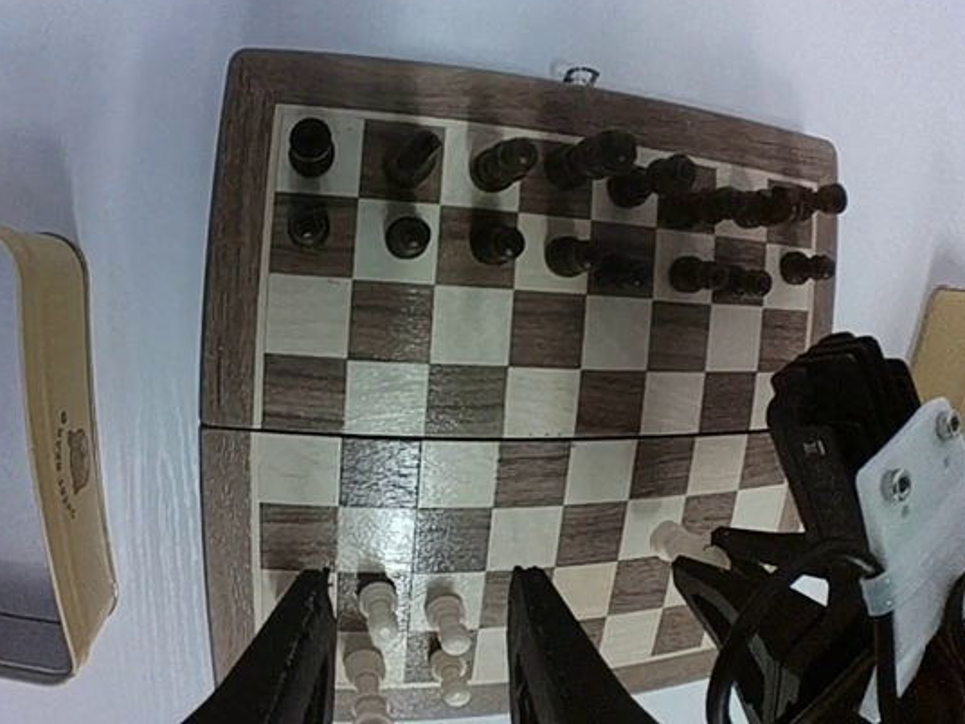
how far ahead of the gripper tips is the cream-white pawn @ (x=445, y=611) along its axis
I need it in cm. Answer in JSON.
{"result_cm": 8.7}
